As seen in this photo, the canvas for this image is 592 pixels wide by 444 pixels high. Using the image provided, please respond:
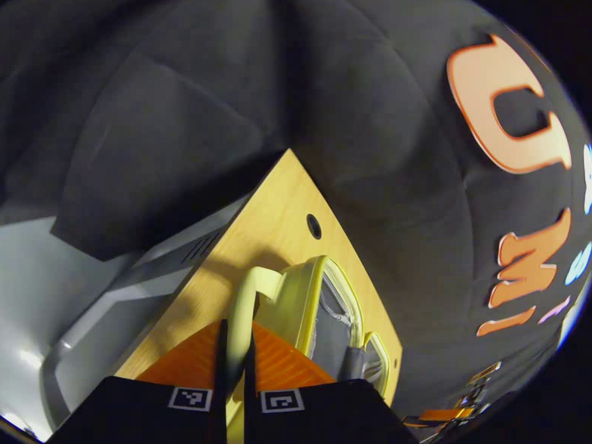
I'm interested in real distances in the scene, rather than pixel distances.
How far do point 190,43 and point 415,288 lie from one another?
869 millimetres

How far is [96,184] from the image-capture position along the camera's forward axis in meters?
0.505

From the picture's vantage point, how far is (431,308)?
594 millimetres

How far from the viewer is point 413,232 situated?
575 millimetres

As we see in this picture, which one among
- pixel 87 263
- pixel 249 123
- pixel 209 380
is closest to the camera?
pixel 209 380

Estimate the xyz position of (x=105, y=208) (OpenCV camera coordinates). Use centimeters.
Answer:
(-58.8, -4.8, 58.1)

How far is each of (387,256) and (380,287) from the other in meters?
0.132

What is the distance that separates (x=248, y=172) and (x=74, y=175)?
51.3 centimetres

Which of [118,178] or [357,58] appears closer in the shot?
[357,58]

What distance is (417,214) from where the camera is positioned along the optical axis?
551 millimetres

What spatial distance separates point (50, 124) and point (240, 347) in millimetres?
692

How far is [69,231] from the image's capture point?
1.992 feet

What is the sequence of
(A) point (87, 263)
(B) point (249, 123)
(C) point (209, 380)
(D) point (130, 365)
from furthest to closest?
(A) point (87, 263), (B) point (249, 123), (D) point (130, 365), (C) point (209, 380)

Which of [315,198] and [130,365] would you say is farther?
[315,198]

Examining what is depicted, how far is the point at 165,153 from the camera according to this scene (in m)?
0.510

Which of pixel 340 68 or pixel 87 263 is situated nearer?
pixel 340 68

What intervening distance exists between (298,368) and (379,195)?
0.534 m

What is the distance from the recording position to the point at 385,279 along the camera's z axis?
2.209ft

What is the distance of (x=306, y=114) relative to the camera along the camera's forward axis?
1.538ft

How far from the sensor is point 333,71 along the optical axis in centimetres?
38.1

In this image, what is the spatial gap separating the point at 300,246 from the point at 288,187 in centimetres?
13.8

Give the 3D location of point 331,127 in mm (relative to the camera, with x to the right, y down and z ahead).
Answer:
(83, -221, 474)

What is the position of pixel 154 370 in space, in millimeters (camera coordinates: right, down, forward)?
(-55, 74, 72)
